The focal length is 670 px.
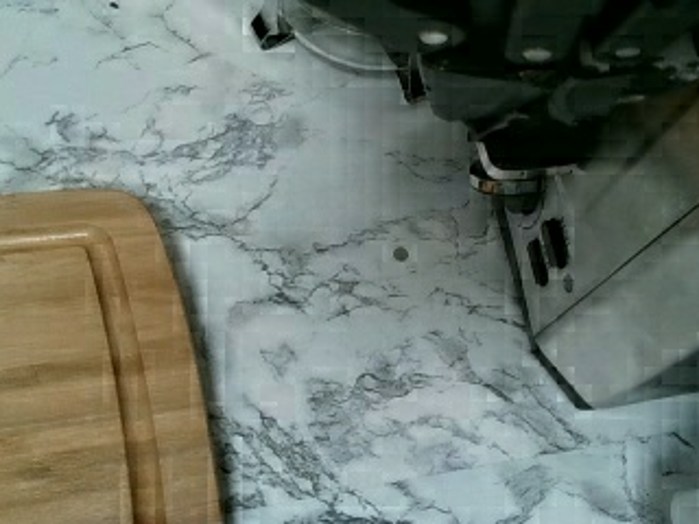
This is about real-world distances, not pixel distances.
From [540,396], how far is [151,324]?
146mm

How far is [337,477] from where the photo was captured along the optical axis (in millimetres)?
240

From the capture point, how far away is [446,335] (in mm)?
263

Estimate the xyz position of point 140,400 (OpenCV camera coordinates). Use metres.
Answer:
(-0.069, 0.046, 0.227)

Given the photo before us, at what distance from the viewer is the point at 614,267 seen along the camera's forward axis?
0.182 meters

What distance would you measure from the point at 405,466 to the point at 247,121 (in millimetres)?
157

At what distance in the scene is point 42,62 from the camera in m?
0.296

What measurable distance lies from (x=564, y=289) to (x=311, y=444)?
105mm

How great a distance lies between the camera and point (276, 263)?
10.59 inches

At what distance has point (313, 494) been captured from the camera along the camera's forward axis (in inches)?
9.33

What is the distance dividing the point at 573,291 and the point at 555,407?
6.9cm

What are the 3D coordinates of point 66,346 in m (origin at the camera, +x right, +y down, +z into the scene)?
(-0.094, 0.028, 0.231)

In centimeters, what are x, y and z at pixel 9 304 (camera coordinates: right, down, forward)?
(-11.5, 1.4, 23.5)

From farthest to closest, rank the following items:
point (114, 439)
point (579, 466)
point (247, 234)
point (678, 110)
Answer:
point (247, 234), point (579, 466), point (114, 439), point (678, 110)

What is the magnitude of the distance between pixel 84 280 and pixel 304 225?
0.279ft

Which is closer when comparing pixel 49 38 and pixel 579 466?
pixel 579 466

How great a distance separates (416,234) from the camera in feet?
0.915

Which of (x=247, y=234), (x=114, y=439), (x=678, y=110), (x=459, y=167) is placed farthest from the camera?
(x=459, y=167)

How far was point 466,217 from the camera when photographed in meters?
0.284

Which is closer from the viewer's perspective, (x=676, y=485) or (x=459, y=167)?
(x=676, y=485)

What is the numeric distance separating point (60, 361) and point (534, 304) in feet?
0.528

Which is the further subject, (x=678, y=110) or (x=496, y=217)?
(x=496, y=217)

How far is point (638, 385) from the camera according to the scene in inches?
7.77
